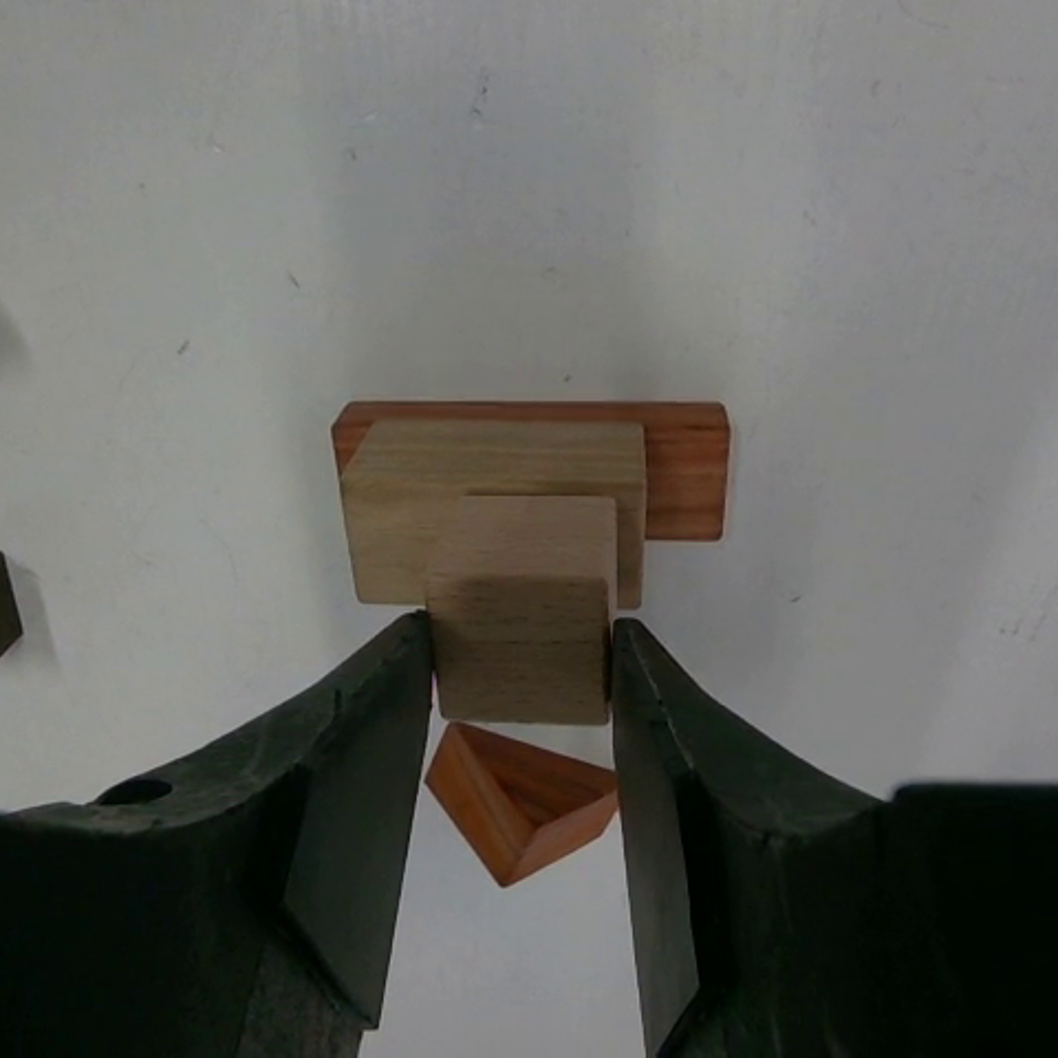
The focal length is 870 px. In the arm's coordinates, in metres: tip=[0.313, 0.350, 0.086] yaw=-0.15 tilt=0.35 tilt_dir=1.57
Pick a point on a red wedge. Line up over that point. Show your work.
Red wedge: pixel (523, 799)
Going straight down, the gripper lands at: (520, 631)
Offset right in the picture ≈ -0.006 m
Offset up in the picture ≈ -0.098 m
Picture right, in the arm's axes = (cos(yaw), sin(yaw)) = (cos(-0.15), sin(-0.15)) = (0.989, -0.149)
Picture up, in the arm's axes = (-sin(yaw), cos(yaw)) = (0.149, 0.989)
Move = offset right × picture right + offset up × picture up = -0.006 × (0.989, -0.149) + (-0.098) × (0.149, 0.989) = (-0.021, -0.096) m
Target = tip + move = (0.313, 0.350) + (-0.021, -0.096) = (0.292, 0.254) m
Length of the move = √((-0.021)² + (-0.096)²) = 0.098 m
Lined up before the move (within 0.02 m)? 0.098 ≥ 0.02, so no
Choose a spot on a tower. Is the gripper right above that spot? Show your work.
Tower: pixel (490, 497)
Going straight down, the gripper lands at: (520, 631)
Offset right in the picture ≈ -0.007 m
Offset up in the picture ≈ 0.014 m
Picture right, in the arm's axes = (cos(yaw), sin(yaw)) = (cos(-0.15), sin(-0.15)) = (0.989, -0.149)
Picture up, in the arm's axes = (-sin(yaw), cos(yaw)) = (0.149, 0.989)
Move = offset right × picture right + offset up × picture up = -0.007 × (0.989, -0.149) + 0.014 × (0.149, 0.989) = (-0.005, 0.015) m
Target = tip + move = (0.313, 0.350) + (-0.005, 0.015) = (0.308, 0.365) m
Length of the move = √((-0.005)² + 0.015²) = 0.016 m
Lined up (within 0.02 m)? 0.016 < 0.02, so yes
